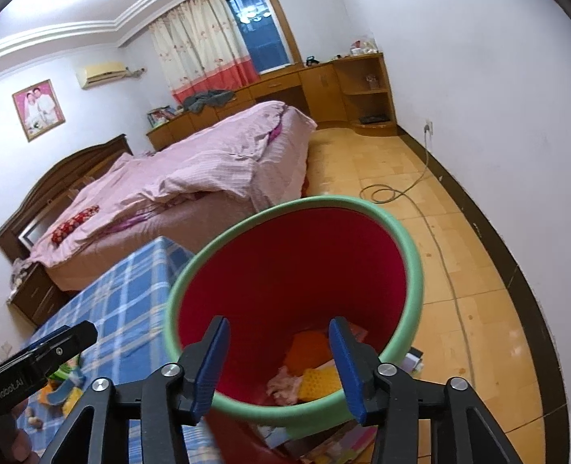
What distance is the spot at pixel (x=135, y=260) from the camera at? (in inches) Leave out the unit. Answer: 15.8
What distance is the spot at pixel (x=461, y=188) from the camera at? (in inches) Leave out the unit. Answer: 39.0
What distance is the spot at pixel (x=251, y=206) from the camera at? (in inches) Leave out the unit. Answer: 30.8
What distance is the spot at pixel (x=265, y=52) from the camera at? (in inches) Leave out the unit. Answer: 107.3
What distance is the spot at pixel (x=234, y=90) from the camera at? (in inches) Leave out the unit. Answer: 108.3
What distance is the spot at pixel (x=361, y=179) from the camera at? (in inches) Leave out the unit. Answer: 61.3
